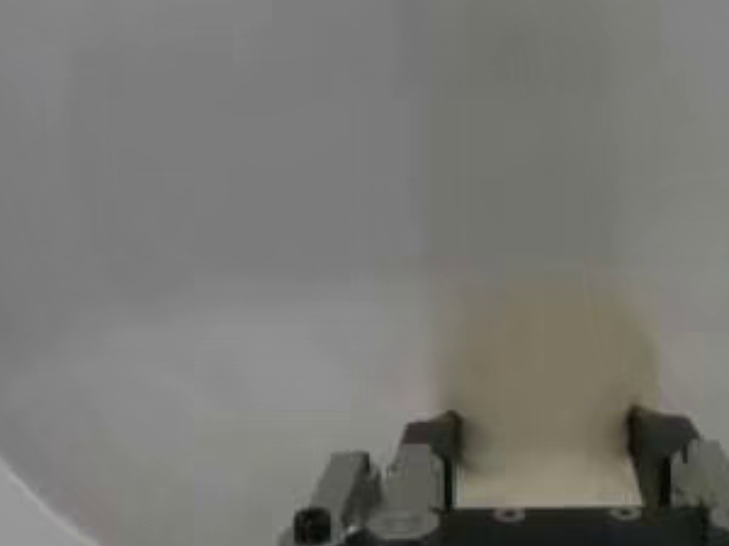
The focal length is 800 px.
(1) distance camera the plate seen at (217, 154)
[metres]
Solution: About 0.242 metres.
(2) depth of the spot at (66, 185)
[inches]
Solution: About 9.4 inches.
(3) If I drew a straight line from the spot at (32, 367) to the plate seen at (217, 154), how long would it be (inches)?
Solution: About 3.0 inches.
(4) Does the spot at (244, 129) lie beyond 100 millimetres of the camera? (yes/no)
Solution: Yes.
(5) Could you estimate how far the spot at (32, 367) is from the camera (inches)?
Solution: About 9.4 inches.
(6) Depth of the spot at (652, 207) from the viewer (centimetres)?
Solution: About 25.9 centimetres.
